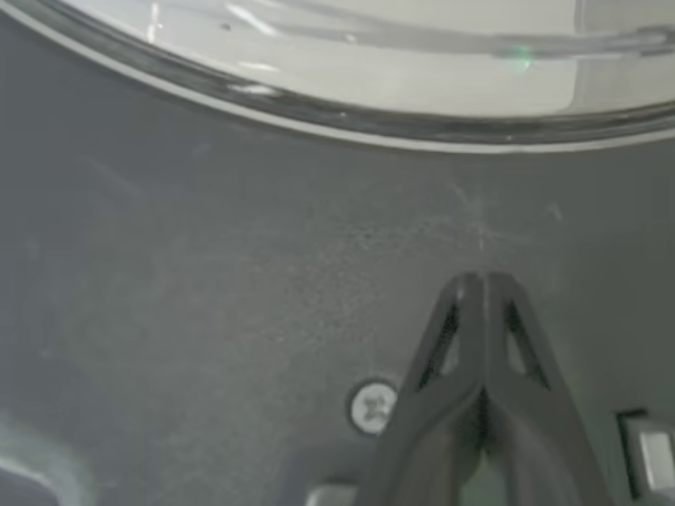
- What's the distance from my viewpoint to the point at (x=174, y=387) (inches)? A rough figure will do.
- The point at (x=174, y=387) sits 5 in from the camera.
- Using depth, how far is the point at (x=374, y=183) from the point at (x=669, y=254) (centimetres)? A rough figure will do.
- Taking depth into account, the point at (x=374, y=183) and the point at (x=669, y=254) are 7 cm apart.
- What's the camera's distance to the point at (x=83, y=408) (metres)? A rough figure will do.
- The camera sees the point at (x=83, y=408) at a depth of 0.13 m.
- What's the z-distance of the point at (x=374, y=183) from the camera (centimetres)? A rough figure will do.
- The estimated depth of the point at (x=374, y=183) from the camera is 15 cm.
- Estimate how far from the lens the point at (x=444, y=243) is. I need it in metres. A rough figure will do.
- The range from the camera to the point at (x=444, y=243) is 0.14 m.
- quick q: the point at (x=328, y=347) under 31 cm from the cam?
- yes
